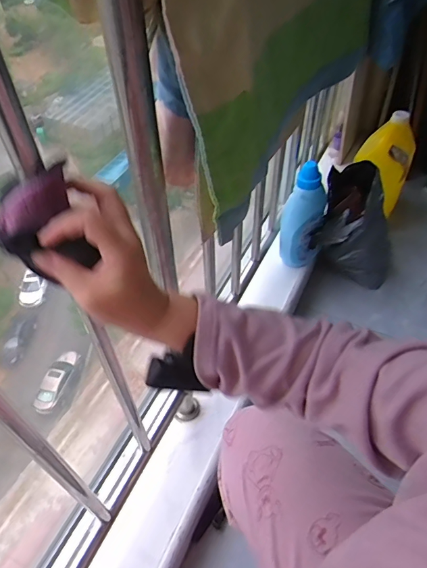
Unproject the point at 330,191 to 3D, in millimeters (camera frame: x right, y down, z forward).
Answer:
(315, -248, 1099)

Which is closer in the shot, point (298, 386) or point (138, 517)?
point (298, 386)

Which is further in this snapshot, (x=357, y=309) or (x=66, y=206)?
(x=357, y=309)

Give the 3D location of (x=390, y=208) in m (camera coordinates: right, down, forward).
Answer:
(0.603, -0.258, 1.389)

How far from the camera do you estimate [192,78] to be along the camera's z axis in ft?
1.128

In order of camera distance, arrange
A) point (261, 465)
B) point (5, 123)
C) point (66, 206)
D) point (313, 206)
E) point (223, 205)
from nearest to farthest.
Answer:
point (5, 123), point (66, 206), point (223, 205), point (261, 465), point (313, 206)

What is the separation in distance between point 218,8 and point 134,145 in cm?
14.9

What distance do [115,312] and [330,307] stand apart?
3.230ft

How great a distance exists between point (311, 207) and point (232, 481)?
2.211 ft

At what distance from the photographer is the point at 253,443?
2.123 ft

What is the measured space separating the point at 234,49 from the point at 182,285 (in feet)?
2.639

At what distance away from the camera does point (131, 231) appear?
0.346 metres

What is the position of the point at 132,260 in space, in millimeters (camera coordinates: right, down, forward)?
(-68, -20, 343)

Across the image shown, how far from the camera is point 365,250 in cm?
113.8

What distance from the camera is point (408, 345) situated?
353 millimetres

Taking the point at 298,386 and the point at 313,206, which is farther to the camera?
the point at 313,206

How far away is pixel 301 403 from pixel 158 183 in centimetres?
28.2

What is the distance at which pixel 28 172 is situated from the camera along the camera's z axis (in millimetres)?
301

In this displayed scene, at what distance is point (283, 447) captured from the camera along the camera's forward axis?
62.2cm

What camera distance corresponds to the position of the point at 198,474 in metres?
1.151

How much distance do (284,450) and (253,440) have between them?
0.177ft

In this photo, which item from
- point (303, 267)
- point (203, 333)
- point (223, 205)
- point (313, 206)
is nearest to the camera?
point (203, 333)

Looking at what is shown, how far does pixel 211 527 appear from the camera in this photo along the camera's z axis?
0.872 metres
